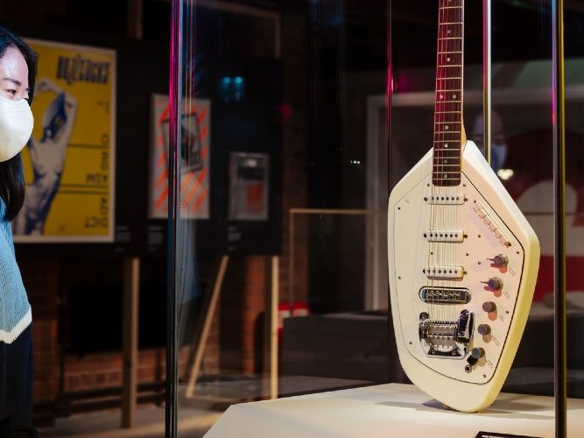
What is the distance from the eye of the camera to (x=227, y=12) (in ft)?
14.4

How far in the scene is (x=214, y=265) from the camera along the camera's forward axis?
4096 mm

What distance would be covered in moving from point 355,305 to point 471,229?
46.4 inches

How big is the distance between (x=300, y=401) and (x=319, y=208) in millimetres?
1239

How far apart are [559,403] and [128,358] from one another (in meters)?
3.46

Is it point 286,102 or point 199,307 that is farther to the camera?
point 286,102

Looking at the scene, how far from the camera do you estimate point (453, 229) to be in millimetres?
1929

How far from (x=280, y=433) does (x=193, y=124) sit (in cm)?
177

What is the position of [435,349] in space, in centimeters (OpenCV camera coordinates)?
(28, 25, 196)

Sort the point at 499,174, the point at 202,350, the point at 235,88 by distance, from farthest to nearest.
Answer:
the point at 235,88 → the point at 202,350 → the point at 499,174

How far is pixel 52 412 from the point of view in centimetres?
484

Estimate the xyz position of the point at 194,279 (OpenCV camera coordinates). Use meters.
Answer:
(-0.30, 0.18, 3.09)

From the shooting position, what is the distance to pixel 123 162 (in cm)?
469

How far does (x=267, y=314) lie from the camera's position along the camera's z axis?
485cm

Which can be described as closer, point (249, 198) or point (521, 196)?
point (521, 196)

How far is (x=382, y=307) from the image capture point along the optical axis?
2603 millimetres

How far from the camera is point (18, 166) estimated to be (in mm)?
1867

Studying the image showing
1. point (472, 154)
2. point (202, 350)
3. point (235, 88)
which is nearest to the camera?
point (472, 154)

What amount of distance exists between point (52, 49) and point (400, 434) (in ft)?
10.2

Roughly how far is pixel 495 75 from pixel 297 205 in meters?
1.19

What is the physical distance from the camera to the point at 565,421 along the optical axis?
164 centimetres

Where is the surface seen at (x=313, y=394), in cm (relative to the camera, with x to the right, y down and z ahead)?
(5, 41, 235)

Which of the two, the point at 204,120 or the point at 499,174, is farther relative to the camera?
the point at 204,120
